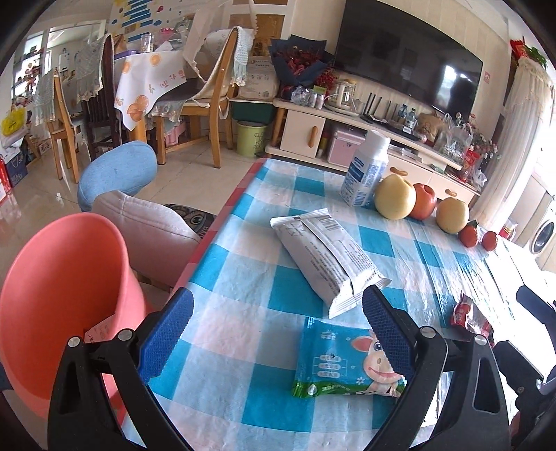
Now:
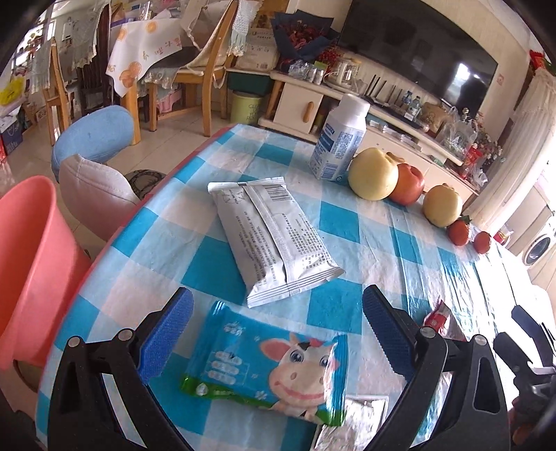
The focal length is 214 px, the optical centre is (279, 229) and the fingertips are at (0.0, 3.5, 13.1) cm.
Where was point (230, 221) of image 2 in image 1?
[299, 250]
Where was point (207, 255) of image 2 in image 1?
[283, 281]
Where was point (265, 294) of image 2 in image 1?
[340, 306]
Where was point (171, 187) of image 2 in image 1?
[233, 223]
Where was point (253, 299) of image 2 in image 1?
[333, 311]
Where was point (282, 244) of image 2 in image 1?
[346, 265]
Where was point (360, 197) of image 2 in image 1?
[386, 218]
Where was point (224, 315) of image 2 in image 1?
[316, 327]
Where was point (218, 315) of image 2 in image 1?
[311, 328]
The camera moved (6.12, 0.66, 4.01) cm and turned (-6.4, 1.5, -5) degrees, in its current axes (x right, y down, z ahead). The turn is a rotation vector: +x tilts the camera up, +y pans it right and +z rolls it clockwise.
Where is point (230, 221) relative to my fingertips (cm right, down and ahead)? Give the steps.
In image 1: (299, 250)
Lens distortion: small
Corrected for the turn = (299, 250) rotated by (6.4, -1.5, 5) degrees = (292, 227)
Parallax in x = 292 - 230 = 62 px
Pixels from centre = 292 - 279 = 13 px
Depth = (focal length * move right - pixels from centre * move ahead) / parallax = (214 * 6.12 - 13 * 4.01) / 62 = (1309.68 - 52.13) / 62 = 1257.55 / 62 = 20.3 cm
Right of the camera = (x - centre x) * depth / focal length = (230 - 279) * 20.3 / 214 = -4.6 cm
Down from the camera = (y - centre y) * depth / focal length = (221 - 229) * 20.3 / 214 = -0.8 cm
Offset = (right, down, depth) - fingertips = (-4.6, -0.8, 20.3) - (0.0, 3.5, 13.1) = (-4.6, -4.3, 7.2) cm
Would the fingertips close on that exact spot? no
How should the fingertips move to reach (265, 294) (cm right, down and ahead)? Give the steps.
In image 1: (340, 306)
Lens distortion: too large to triangulate
Depth: about 16.7 cm
Right of the camera: about -1.1 cm
Down from the camera: about 5.3 cm
Offset = (right, down, depth) - fingertips = (-1.1, 5.3, 16.7) - (0.0, 3.5, 13.1) = (-1.1, 1.8, 3.6) cm
Would the fingertips close on that exact spot? no
